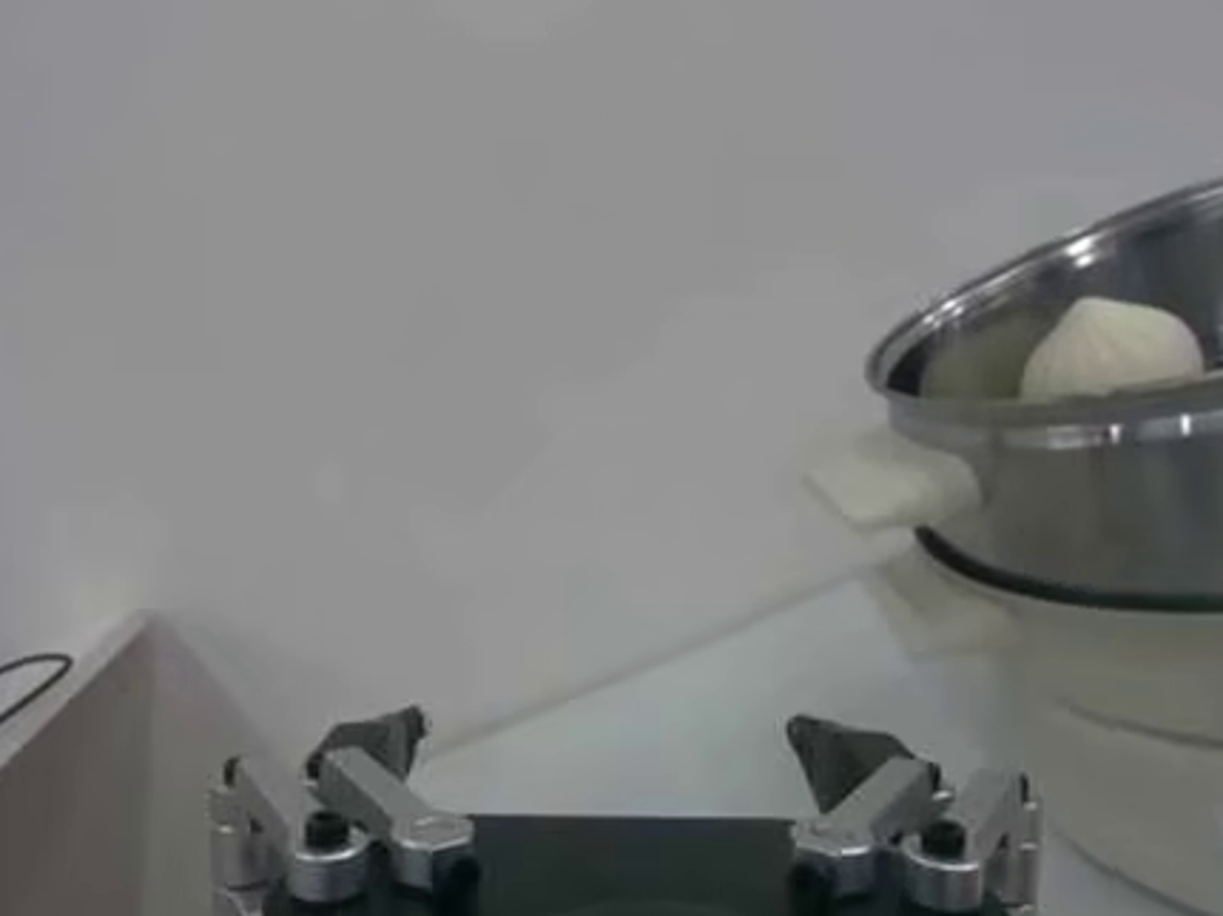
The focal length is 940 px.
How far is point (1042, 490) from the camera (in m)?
0.32
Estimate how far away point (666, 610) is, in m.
0.72
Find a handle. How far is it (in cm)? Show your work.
Position in the image: (894, 482)
Edges: (849, 516), (944, 453)
Span in pixels = sqrt((944 - 849)**2 + (516 - 453)**2) = 114 px
Actual span ~ 4.3 cm
Distance = focal length * actual span / span in pixels = 940 * 4.3 / 114 = 35.5 cm
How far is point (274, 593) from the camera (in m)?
0.71
